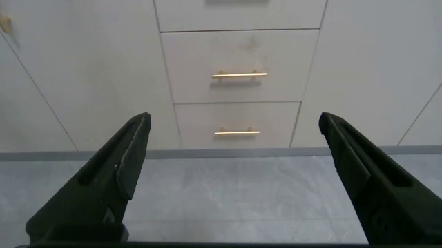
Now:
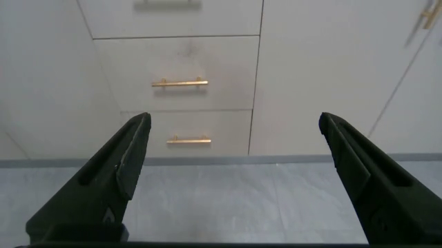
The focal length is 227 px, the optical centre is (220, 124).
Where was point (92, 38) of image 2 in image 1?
[159, 31]
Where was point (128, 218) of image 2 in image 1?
[173, 207]
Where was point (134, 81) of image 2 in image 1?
[193, 73]
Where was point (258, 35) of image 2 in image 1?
[318, 28]
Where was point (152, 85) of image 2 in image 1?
[211, 76]
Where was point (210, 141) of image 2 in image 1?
[258, 132]
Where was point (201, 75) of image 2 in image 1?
[258, 67]
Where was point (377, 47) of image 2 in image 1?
[429, 40]
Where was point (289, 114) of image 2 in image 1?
[334, 106]
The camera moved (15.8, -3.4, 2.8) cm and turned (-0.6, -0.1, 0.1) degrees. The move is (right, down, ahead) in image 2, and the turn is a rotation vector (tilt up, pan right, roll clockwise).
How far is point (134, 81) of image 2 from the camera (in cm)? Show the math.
Match in image 1: (193, 73)
Lens distortion: small
With the camera's turn undone = (193, 73) rotated by (0.6, 0.1, -0.1) degrees = (193, 71)
Disparity in x = 193 - 134 = 59 px
Pixels from centre = 193 - 220 = -27 px
Depth = (focal length * move right - pixels from centre * move ahead) / disparity = (227 * 15.8 - (-27) * 2.8) / 59 = (3586.6 - (-75.6)) / 59 = 3662.2 / 59 = 62.1 cm
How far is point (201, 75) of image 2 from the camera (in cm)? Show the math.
Match in image 1: (258, 67)
Lens distortion: small
With the camera's turn undone = (258, 67) rotated by (0.6, 0.1, -0.1) degrees = (258, 64)
Disparity in x = 258 - 201 = 57 px
Pixels from centre = 258 - 220 = 38 px
Depth = (focal length * move right - pixels from centre * move ahead) / disparity = (227 * 15.8 - 38 * 2.8) / 57 = (3586.6 - 106.4) / 57 = 3480.2 / 57 = 61.1 cm
